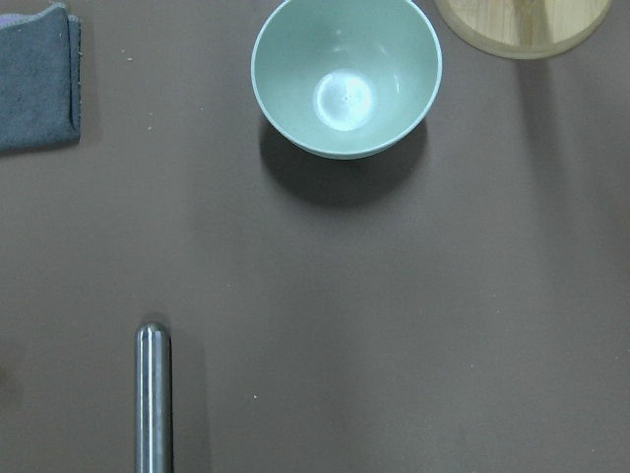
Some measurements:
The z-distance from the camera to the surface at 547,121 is 0.358 m.
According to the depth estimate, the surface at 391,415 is 0.329 m from the camera.
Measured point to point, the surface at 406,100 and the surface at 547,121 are 0.116 m apart.
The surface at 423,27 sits 0.322 m from the camera.
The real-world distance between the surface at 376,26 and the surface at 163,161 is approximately 0.200 m.
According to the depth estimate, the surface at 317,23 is 0.351 m from the camera.
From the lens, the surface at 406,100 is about 0.344 m away.
